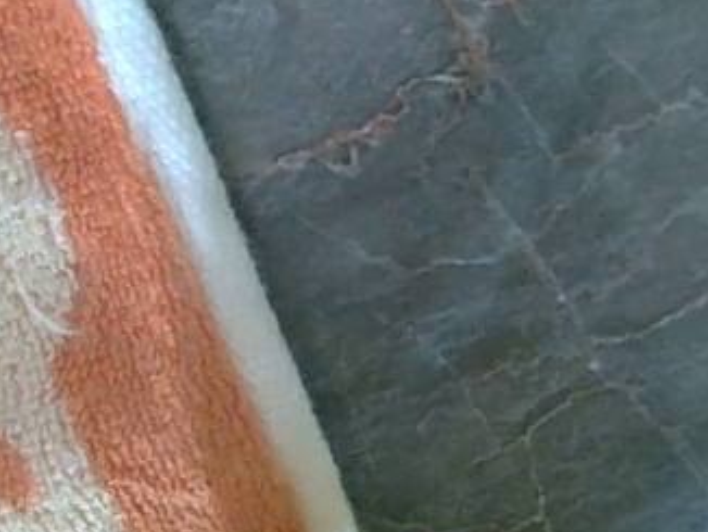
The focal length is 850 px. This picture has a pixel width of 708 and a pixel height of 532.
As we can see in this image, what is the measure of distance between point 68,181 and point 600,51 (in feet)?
0.179

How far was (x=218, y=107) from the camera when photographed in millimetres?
87

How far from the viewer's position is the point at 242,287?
0.087 m

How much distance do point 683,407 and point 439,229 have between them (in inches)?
1.21

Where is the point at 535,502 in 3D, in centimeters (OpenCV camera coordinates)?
(1.9, 2.5, 9.0)

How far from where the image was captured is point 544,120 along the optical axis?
0.274 ft

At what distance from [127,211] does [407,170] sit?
0.029 m

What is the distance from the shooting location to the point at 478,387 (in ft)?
0.291

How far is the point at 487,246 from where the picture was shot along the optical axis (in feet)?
0.283

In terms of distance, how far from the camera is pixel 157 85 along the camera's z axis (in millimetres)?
85

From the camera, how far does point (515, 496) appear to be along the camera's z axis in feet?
0.296

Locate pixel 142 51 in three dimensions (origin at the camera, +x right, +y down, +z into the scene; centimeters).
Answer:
(-2.1, -2.2, 8.5)

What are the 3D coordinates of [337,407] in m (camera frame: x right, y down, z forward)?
(-0.002, 0.015, 0.091)

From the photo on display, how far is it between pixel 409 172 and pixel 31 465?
51 mm

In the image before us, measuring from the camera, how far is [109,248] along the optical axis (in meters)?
0.087

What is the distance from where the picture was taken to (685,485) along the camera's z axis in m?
0.088

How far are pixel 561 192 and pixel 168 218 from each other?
0.039 meters

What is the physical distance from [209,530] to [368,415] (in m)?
0.021
